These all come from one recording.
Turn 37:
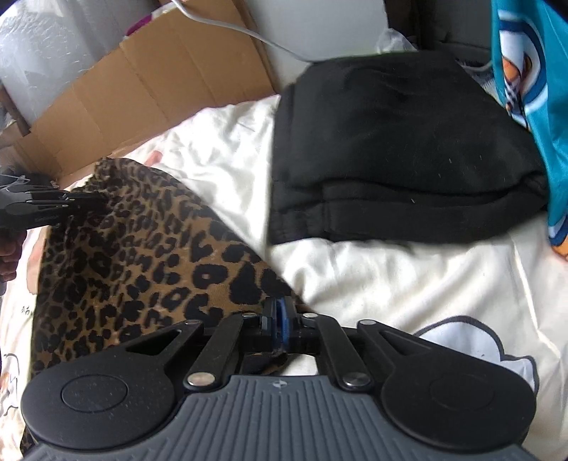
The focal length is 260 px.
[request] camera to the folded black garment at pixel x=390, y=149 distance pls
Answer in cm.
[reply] 16.8 cm
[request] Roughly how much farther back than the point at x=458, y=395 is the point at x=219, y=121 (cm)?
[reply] 28.8 cm
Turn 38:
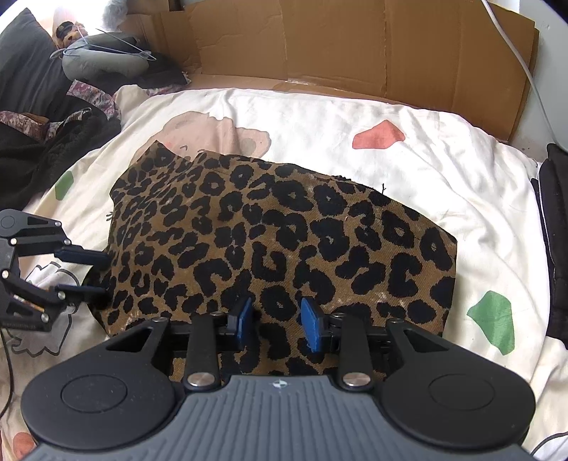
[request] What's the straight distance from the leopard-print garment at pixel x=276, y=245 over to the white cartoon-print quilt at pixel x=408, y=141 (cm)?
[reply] 22.0 cm
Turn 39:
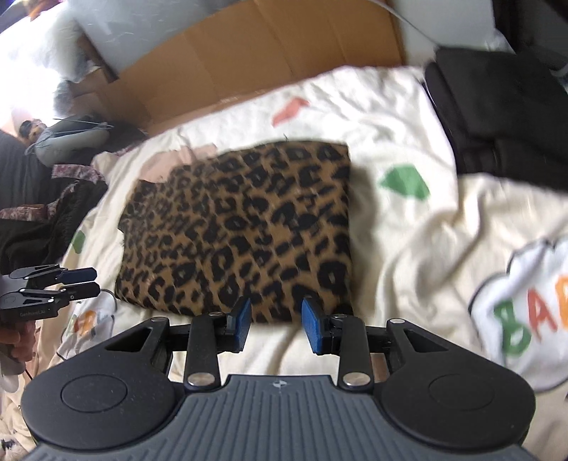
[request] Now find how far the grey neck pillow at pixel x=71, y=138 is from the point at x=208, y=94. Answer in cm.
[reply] 41.0 cm
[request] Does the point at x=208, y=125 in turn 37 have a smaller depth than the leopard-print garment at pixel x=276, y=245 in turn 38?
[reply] no
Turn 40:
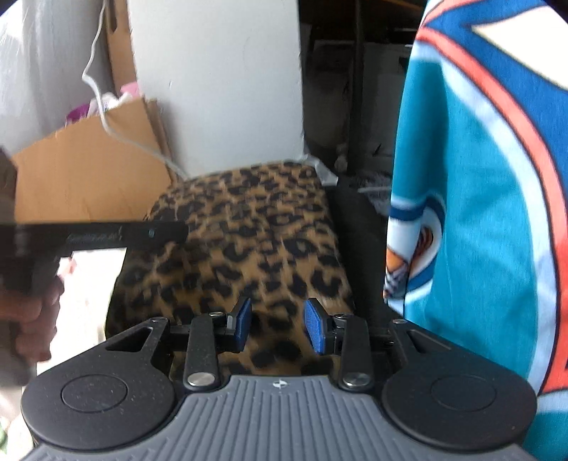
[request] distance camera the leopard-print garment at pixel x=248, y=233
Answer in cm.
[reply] 23.2 cm
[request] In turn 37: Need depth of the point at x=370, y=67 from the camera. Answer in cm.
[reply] 23.2 cm
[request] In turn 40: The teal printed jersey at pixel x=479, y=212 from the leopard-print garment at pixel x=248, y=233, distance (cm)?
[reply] 18.5 cm
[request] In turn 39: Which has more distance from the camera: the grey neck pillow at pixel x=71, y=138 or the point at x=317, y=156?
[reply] the grey neck pillow at pixel x=71, y=138
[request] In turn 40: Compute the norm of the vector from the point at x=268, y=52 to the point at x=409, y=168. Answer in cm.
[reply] 27.0 cm
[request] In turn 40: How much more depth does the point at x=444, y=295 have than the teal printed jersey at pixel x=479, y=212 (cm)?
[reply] 3.8 cm
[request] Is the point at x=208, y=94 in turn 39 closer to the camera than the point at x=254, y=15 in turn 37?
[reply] no
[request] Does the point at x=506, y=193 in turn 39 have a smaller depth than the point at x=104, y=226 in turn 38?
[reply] yes
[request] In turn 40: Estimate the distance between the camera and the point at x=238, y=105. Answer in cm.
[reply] 32.5 cm
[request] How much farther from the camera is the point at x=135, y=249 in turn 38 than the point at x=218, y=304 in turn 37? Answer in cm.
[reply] 3.3 cm
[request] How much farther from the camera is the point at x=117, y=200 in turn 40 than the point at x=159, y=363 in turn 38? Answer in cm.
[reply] 34.7 cm
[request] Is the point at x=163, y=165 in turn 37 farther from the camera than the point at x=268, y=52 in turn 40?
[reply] yes
